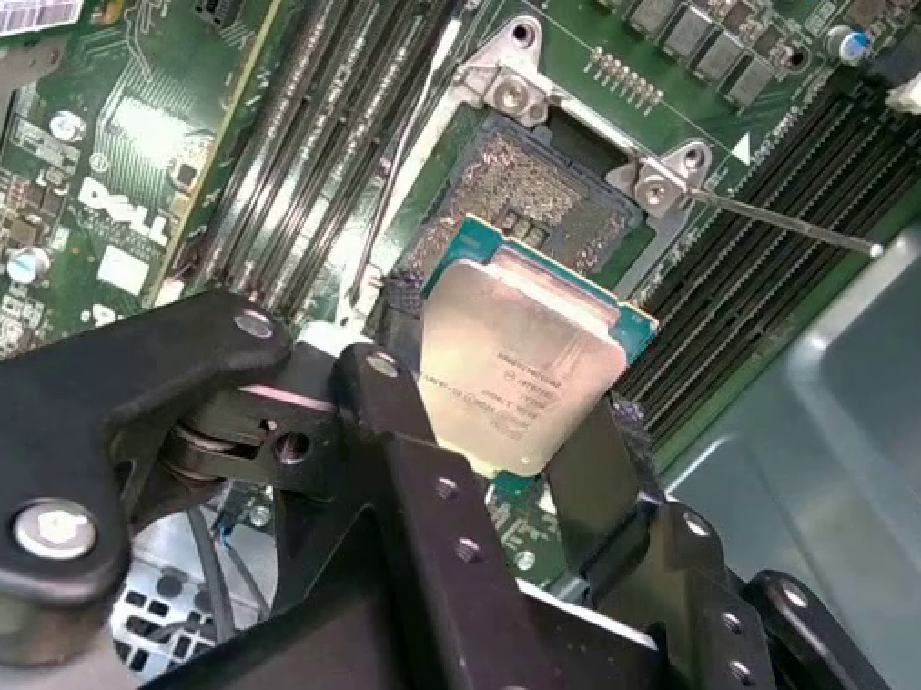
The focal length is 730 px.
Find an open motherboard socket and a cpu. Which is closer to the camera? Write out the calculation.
Open motherboard socket: pixel (556, 186), depth ≈ 19.7 cm
Cpu: pixel (525, 368), depth ≈ 14.7 cm
Comparison: 14.7 < 19.7
Closer to the camera: cpu
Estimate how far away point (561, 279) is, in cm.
14.2
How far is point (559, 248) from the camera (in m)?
0.207
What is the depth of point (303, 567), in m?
0.098
